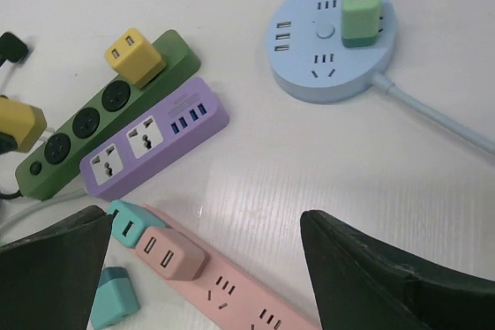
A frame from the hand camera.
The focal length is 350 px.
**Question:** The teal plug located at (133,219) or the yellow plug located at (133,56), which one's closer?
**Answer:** Should be the teal plug.

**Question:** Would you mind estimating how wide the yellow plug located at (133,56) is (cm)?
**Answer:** Something like 4.8 cm.

